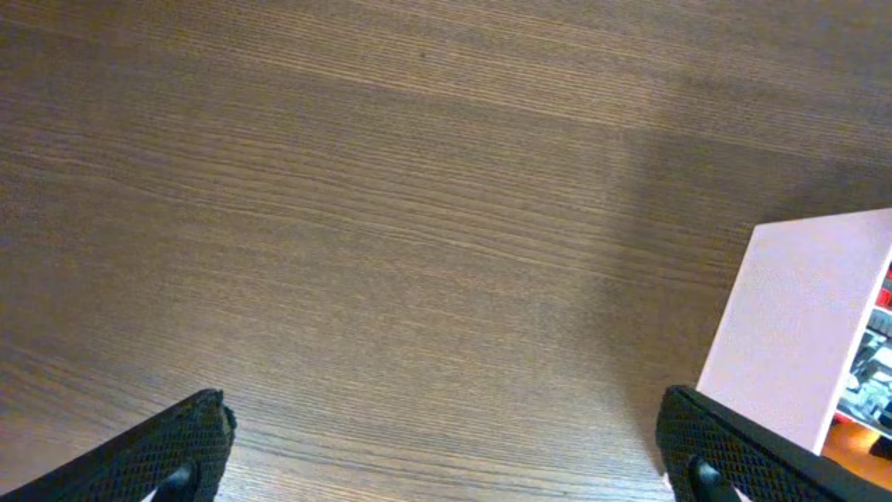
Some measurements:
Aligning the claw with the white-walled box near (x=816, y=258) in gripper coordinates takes 0.199m to the right and 0.037m down.
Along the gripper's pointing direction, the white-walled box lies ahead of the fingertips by 0.145m.
